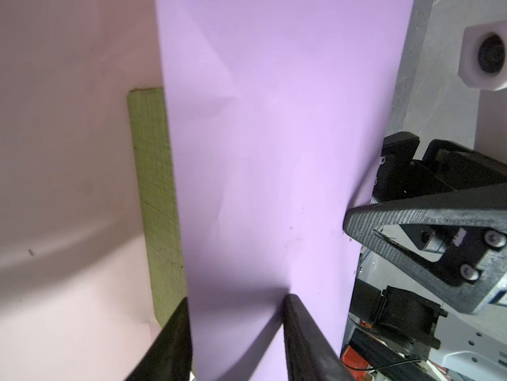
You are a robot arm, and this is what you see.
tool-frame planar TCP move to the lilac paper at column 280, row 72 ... Right: 10 millimetres, up: 87 millimetres.
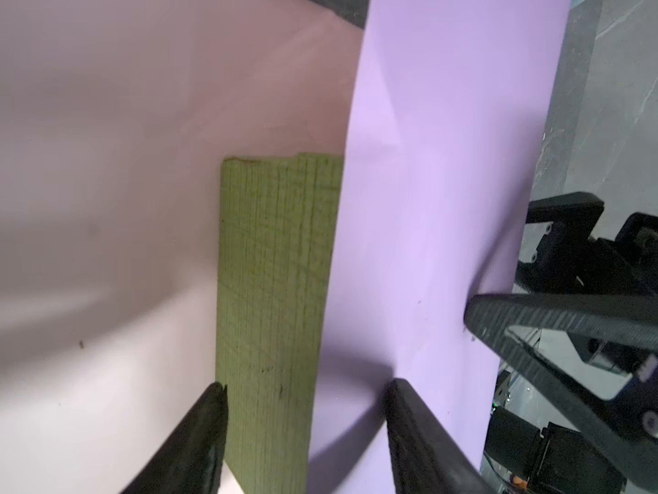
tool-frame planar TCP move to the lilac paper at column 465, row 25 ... Right: 39 millimetres, up: 94 millimetres.
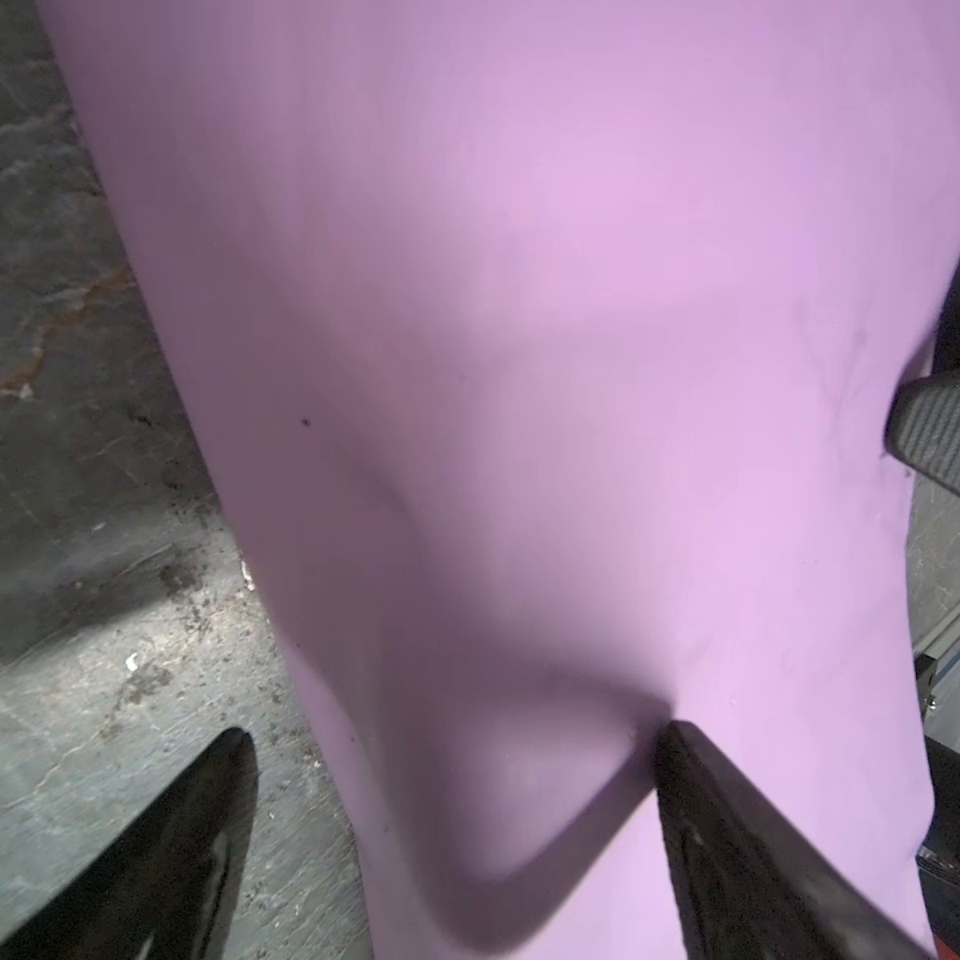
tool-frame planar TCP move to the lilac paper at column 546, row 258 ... Right: 9 millimetres, up: 81 millimetres.
